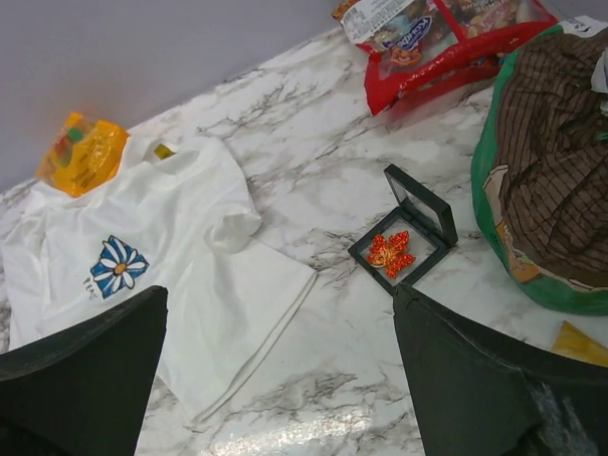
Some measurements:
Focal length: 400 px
**What's the horizontal direction, as seen in this image, that the open black box located at (427, 206) should be moved to line up with the gripper?
A. right
B. left**
B.

**If I nudge the gripper to the left, will it move away from the brooch located at (390, 251)?
A. No
B. Yes**
B.

